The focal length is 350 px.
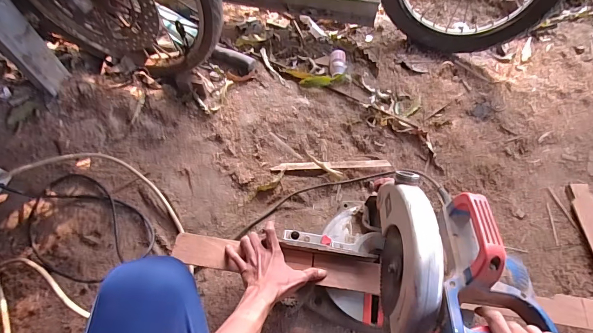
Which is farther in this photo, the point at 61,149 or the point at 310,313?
the point at 61,149

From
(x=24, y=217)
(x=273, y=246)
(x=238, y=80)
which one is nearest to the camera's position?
(x=273, y=246)

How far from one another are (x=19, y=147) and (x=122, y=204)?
29.1 cm

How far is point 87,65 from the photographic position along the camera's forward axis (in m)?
0.879

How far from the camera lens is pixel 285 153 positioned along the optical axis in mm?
797

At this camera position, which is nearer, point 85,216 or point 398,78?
point 85,216

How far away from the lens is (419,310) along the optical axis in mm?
434

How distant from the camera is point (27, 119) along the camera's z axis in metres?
0.808

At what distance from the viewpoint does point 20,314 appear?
0.645 meters

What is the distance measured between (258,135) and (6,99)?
57.9 centimetres

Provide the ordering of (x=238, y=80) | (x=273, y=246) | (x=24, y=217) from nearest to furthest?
(x=273, y=246) → (x=24, y=217) → (x=238, y=80)

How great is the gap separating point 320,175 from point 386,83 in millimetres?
322

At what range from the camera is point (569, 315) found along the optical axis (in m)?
0.653

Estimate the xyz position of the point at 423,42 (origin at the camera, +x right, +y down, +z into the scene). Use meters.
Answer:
(0.355, -0.348, 0.988)

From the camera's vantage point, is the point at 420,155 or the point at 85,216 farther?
the point at 420,155

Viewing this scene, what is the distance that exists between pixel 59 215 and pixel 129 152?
0.602 ft

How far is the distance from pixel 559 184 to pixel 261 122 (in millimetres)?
696

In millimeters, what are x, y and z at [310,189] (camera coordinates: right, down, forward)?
(30, 49, 771)

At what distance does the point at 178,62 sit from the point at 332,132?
1.286 ft

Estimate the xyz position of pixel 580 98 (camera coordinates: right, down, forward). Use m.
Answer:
(0.736, -0.176, 0.918)

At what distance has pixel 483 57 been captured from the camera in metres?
1.001

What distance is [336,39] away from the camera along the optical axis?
0.984 m

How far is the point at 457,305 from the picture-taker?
17.00 inches
